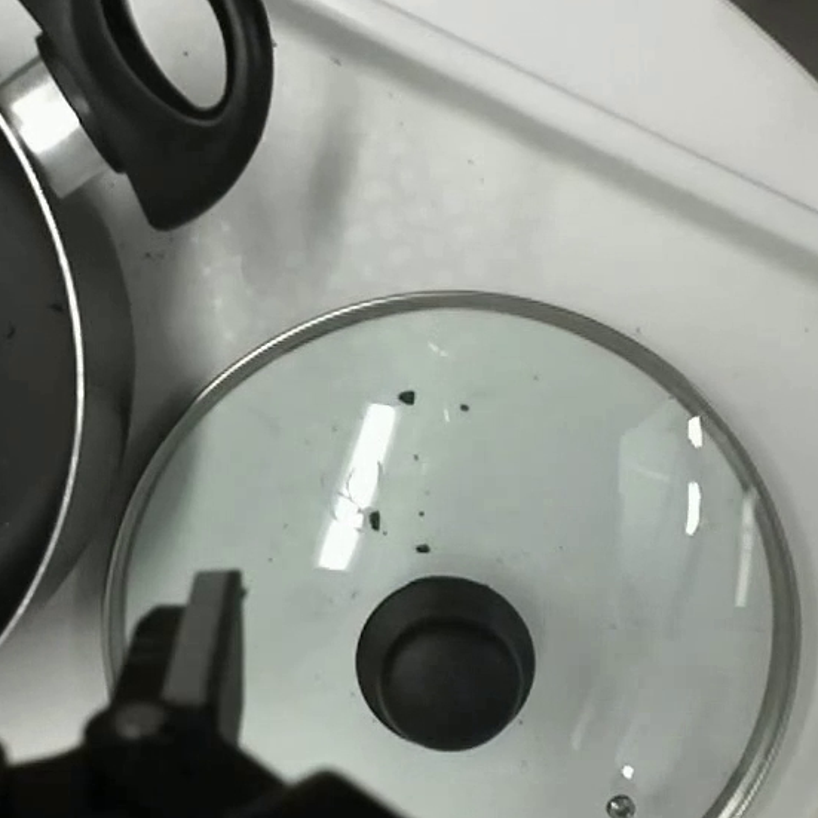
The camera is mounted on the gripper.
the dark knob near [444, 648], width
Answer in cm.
The dark knob near [444, 648]: about 5.9 centimetres.

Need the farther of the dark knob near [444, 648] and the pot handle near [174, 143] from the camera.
The dark knob.

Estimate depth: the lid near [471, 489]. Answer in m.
0.396 metres or so.

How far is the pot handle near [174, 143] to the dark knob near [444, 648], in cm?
Roughly 18.5 centimetres in a straight line.

